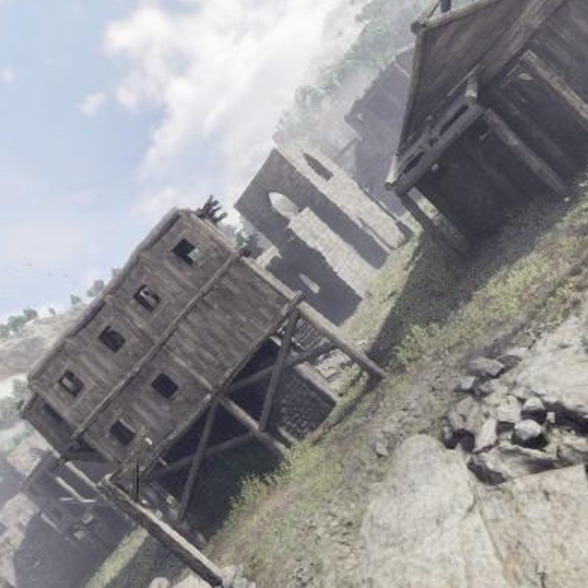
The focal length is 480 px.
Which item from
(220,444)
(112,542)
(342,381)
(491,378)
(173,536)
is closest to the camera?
(173,536)

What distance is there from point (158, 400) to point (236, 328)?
4126mm

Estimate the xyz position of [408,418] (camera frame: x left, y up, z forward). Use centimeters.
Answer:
(-332, -366, 1408)

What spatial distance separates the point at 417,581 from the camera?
809 cm

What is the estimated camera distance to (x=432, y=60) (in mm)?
18784

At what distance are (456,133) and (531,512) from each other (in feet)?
44.1

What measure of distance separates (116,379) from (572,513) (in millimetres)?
15582

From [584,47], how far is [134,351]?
751 inches

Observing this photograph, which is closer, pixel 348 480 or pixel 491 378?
pixel 491 378

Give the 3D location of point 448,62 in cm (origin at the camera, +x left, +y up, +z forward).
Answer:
(-586, 881, 1862)

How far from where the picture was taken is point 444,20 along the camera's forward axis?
17630mm

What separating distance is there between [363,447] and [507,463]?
20.0 feet

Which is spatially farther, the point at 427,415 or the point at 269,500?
the point at 269,500

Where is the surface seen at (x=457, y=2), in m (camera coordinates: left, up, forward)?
(-17.94, 32.07, 53.96)

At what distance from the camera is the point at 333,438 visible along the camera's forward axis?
18.0 m

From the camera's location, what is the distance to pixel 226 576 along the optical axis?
10893 mm

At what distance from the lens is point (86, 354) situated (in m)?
18.5

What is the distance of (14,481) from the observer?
7569 centimetres

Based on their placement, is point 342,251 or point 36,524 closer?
point 342,251

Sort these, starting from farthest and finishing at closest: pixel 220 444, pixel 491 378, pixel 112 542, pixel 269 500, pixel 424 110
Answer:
pixel 112 542
pixel 424 110
pixel 220 444
pixel 269 500
pixel 491 378

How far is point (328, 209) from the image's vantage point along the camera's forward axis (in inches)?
1391

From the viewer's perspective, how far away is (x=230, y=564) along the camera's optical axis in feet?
47.8

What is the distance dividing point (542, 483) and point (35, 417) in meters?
19.9
